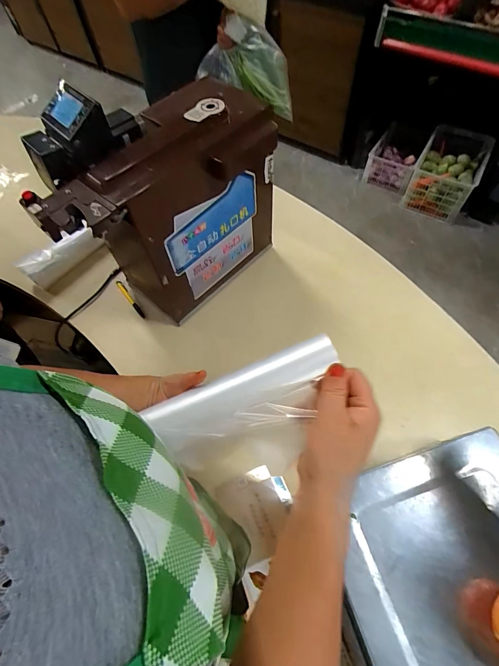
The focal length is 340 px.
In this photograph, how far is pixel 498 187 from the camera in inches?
60.65

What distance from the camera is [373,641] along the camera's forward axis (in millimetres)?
385

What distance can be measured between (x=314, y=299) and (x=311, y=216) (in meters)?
0.241

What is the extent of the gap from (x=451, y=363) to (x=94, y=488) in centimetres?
68.0

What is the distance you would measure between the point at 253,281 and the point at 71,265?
1.491 ft

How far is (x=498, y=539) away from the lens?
0.430 m

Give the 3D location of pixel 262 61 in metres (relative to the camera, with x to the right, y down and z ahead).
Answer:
(0.040, -0.824, 1.034)

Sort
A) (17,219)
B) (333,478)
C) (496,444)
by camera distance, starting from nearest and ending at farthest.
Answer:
(333,478) < (496,444) < (17,219)

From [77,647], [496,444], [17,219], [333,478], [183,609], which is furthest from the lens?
[17,219]

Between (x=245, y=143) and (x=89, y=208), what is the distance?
0.261 meters

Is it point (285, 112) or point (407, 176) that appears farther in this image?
point (407, 176)

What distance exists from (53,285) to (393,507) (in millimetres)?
855

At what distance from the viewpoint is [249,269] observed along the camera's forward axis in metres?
0.833

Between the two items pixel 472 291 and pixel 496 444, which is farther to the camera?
pixel 472 291

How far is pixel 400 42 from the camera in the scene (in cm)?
141.0

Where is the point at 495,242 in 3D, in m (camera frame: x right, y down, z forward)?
(1.142, -0.419, 1.577)

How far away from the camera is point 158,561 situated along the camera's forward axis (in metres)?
0.200

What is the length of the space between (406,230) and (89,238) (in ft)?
5.204

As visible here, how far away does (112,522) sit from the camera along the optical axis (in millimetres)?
210

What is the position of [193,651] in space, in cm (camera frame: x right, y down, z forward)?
(-3.2, 18.0, 19.1)

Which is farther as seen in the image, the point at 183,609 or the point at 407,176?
the point at 407,176

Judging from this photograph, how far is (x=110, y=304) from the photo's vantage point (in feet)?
2.684

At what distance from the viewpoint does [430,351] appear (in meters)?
0.706
